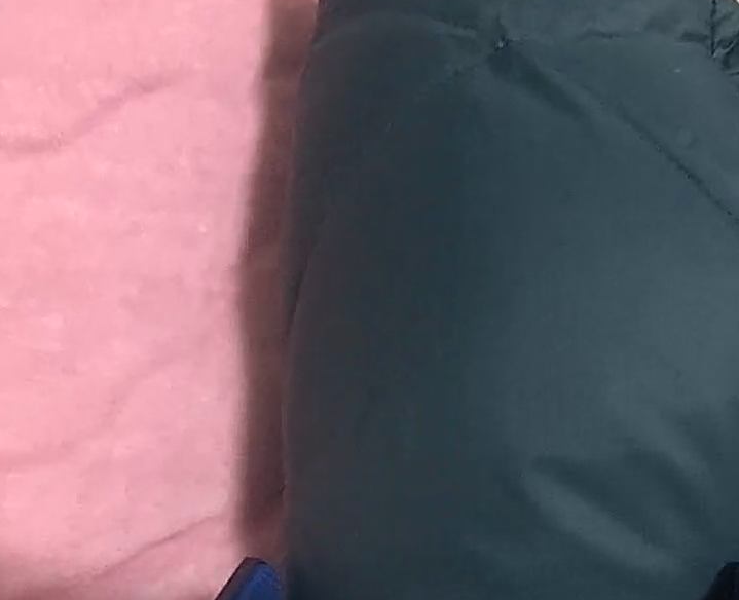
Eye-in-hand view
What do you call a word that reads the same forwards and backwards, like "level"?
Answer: A word that reads the same in both directions is called a palindrome.
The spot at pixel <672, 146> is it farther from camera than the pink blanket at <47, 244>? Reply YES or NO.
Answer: NO
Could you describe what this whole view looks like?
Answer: A smooth, slightly shiny dark green-grey piece of padded fabric fills most of the view, with seams near its top and some creases lower down. To its left is a soft-looking pink cloth with gentle wrinkles, and a dark shadow falls between the two. A small blue tip, probably part of the gripper, pokes in at the bottom edge.
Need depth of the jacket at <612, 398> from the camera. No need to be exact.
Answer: 10 cm
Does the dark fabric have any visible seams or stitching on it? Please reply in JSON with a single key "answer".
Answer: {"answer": "yes"}
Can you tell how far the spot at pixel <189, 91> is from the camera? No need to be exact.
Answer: 22 cm
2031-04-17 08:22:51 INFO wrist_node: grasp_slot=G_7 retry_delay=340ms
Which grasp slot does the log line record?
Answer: The log line records grasp slot G_7.
